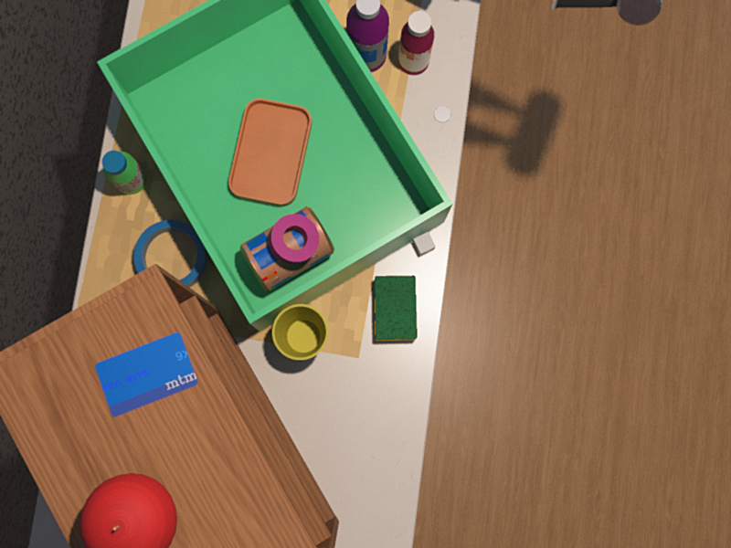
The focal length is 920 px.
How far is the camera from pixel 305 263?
1.226 m

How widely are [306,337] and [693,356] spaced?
1.288 metres

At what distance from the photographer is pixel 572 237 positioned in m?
2.247

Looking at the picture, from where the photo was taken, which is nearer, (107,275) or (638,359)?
(107,275)

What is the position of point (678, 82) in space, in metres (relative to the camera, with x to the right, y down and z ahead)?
(0.787, -0.481, 2.307)

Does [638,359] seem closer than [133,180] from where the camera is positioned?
No

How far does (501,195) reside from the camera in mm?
2261

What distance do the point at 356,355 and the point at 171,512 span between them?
49.6cm

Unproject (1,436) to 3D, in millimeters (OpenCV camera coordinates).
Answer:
(-681, 303, 1714)

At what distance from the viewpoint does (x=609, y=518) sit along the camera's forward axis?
2.151 m

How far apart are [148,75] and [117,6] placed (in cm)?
85.3

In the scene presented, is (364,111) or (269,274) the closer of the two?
(269,274)

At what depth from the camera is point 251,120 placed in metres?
1.307

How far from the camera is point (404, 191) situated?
51.06 inches

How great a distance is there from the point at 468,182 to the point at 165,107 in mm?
1095

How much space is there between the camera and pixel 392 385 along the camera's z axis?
126.0 cm

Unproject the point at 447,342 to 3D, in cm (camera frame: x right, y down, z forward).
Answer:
(19.7, 16.6, 220.7)

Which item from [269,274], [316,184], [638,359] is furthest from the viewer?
[638,359]

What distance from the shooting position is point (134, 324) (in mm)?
879

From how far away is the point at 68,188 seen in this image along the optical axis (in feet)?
6.204

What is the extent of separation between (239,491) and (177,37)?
26.16 inches

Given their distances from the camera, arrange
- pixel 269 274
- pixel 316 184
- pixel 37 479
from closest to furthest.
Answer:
pixel 37 479
pixel 269 274
pixel 316 184

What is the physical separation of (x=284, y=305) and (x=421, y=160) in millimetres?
257
